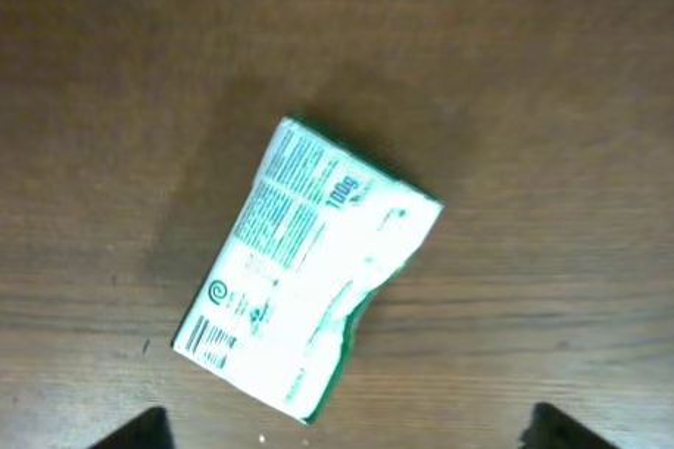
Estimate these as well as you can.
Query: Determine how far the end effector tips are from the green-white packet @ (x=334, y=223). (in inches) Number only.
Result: 2.6
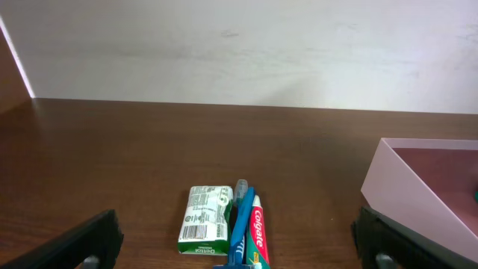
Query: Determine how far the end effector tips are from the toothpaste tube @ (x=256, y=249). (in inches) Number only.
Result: 7.0
